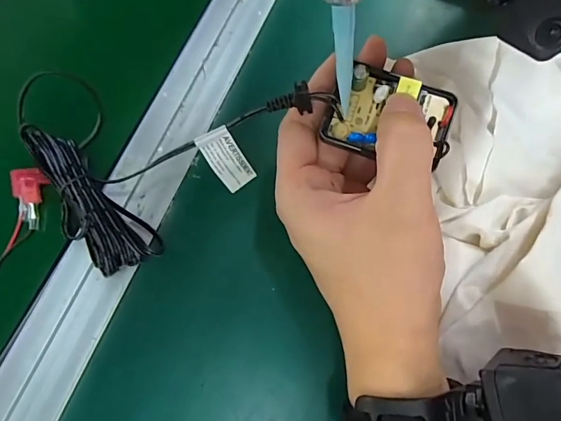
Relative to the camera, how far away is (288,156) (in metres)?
0.20

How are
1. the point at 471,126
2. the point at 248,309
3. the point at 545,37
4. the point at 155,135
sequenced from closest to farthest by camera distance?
the point at 545,37, the point at 471,126, the point at 155,135, the point at 248,309

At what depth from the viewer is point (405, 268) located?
6.41 inches

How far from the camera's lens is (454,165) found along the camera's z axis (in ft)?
0.79

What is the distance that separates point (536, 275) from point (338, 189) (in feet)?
0.32

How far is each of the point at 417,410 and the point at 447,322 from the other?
0.07 meters

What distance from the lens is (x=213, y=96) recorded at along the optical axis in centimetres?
27.2

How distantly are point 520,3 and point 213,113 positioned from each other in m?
0.17

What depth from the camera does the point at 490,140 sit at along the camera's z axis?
9.34 inches

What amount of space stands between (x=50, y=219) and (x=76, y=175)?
4.1 centimetres

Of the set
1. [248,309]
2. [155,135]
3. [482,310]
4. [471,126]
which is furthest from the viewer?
[248,309]

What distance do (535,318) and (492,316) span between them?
2.0 cm

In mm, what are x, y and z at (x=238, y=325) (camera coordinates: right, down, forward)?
(-61, 168, 598)

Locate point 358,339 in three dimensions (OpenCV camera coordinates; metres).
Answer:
(0.034, 0.056, 0.176)

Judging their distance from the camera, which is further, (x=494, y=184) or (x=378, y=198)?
(x=494, y=184)

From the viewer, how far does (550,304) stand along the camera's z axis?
7.18 inches

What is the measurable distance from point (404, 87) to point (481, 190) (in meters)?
0.09

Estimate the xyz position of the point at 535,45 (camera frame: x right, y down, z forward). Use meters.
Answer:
(0.102, -0.066, 0.163)

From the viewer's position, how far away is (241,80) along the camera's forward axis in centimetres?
27.0

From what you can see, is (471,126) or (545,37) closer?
(545,37)

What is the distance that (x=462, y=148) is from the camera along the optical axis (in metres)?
0.24

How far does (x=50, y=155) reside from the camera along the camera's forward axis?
225mm
